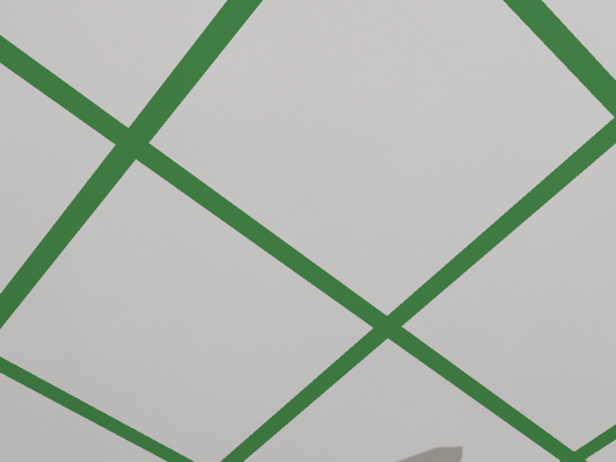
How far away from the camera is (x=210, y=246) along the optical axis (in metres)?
0.12

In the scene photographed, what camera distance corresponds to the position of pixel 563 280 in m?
0.12

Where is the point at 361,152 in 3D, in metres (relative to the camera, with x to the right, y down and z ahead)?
(0.009, -0.013, 0.110)

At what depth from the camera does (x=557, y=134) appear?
0.11 m

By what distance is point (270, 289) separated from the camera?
0.12 metres

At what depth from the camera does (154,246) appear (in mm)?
121

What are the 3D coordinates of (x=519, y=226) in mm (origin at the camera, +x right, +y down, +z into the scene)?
(38, -1, 116)

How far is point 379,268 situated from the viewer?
0.12 m

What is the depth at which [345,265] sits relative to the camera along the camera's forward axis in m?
0.12

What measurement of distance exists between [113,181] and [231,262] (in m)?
0.03

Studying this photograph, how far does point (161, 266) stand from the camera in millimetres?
123

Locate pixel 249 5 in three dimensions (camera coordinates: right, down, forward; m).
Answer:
(-0.008, -0.033, 0.099)

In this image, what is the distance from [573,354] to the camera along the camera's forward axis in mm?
130
